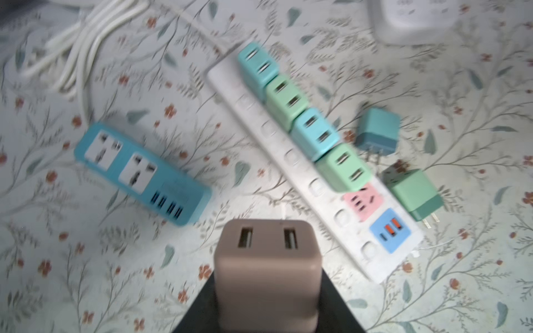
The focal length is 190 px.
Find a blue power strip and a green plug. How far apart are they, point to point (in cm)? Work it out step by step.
Blue power strip: at (169, 192), depth ≈ 21.1 cm
Green plug: at (411, 188), depth ≈ 21.5 cm
Offset across the image ≈ 27.6 cm
Depth offset = 21.5 − 21.1 = 0.4 cm
Distance = √(offset across the image² + depth offset²) = √(27.6² + 0.4²) = 27.6 cm
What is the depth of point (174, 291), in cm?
22.6
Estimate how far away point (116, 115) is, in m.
0.256
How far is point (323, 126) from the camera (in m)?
0.174
